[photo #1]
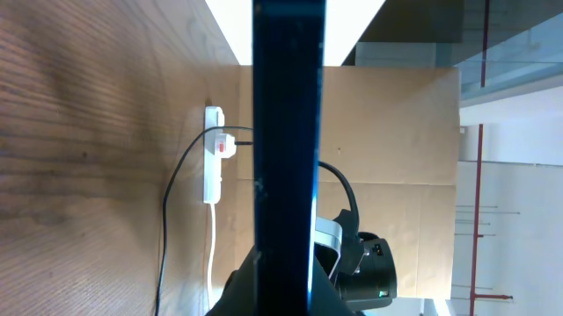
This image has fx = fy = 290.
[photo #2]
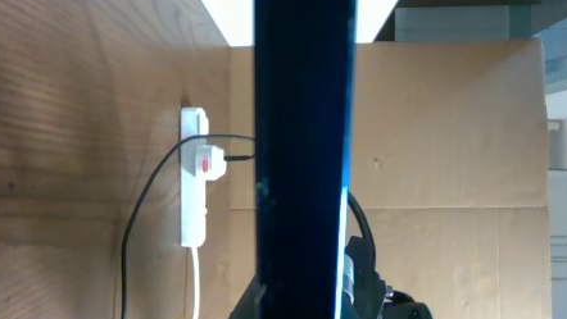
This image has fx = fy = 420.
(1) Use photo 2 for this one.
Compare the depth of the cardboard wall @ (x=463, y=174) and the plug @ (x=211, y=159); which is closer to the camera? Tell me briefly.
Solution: That would be the plug.
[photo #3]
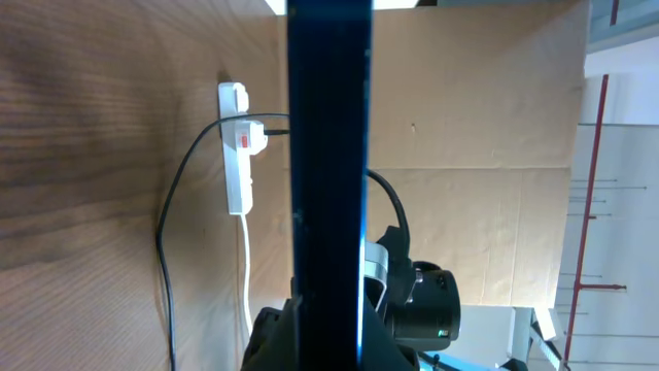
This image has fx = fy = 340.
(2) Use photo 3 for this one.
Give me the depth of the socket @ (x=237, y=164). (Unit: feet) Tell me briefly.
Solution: Looks like 1.7 feet.
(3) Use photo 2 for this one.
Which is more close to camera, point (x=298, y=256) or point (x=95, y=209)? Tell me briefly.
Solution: Point (x=298, y=256), it seems.
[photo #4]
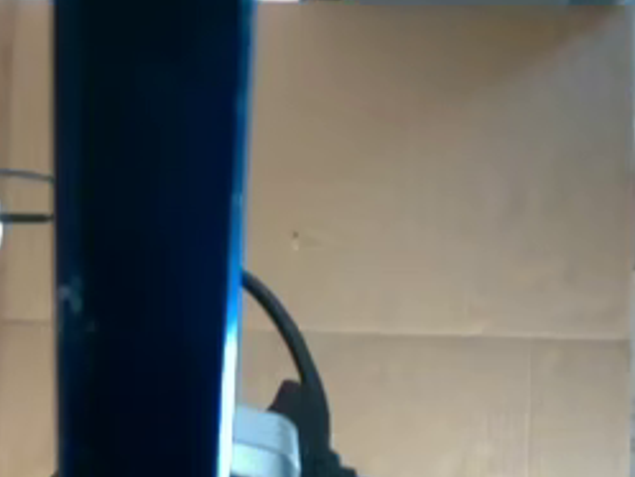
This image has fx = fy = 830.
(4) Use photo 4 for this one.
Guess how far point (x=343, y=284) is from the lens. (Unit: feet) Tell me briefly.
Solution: Approximately 3.4 feet.
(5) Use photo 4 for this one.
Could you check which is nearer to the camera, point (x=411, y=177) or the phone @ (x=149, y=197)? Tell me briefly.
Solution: The phone @ (x=149, y=197) is closer to the camera.
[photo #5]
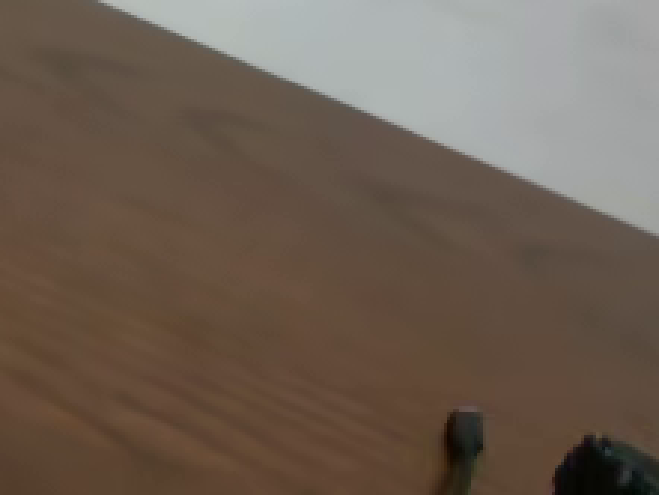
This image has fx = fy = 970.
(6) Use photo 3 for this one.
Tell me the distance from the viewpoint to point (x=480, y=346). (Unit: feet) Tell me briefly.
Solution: It's roughly 10.6 feet from the lens.
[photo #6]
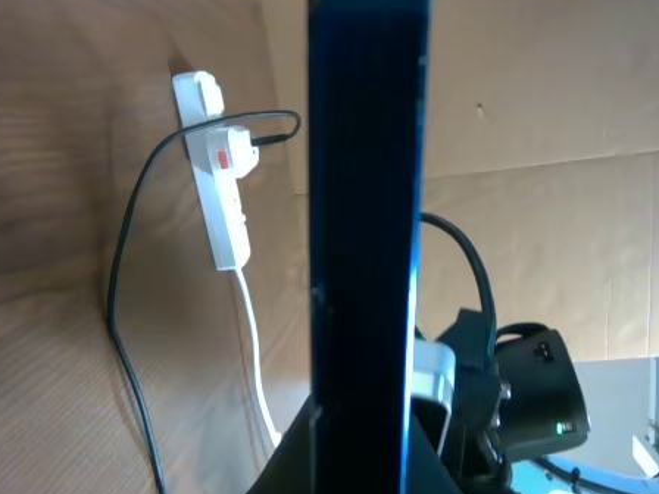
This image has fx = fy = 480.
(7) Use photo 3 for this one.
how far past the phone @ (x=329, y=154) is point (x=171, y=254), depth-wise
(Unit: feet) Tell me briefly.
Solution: 1.0 feet farther.
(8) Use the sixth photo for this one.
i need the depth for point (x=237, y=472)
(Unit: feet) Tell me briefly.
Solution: 1.7 feet or so.
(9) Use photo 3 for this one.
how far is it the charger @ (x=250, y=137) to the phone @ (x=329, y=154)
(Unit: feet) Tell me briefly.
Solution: The distance is about 1.5 feet.
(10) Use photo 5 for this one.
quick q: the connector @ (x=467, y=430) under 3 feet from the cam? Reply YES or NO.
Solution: YES
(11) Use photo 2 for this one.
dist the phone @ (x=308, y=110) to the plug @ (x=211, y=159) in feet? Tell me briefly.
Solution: The distance is about 1.8 feet.
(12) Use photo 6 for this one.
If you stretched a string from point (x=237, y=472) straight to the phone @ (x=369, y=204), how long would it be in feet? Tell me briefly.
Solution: Best guess: 1.8 feet.
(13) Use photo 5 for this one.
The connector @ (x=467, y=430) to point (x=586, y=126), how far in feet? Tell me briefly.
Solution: They're about 1.0 feet apart.
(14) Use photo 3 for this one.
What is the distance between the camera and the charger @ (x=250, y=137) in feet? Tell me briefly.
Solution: About 1.6 feet from the camera.
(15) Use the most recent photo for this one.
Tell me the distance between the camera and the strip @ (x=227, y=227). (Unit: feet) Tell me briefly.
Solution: The depth is 1.7 feet.
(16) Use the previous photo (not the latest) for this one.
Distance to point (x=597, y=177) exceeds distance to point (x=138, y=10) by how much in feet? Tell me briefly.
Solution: Depth difference is 0.3 feet.
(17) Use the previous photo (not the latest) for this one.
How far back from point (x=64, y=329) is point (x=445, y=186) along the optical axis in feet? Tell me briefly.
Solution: The gap is 0.9 feet.
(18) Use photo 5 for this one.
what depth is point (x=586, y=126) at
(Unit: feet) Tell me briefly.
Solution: It's 2.2 feet away.
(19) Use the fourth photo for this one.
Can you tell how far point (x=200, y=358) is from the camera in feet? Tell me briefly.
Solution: The camera is 0.2 feet from point (x=200, y=358).
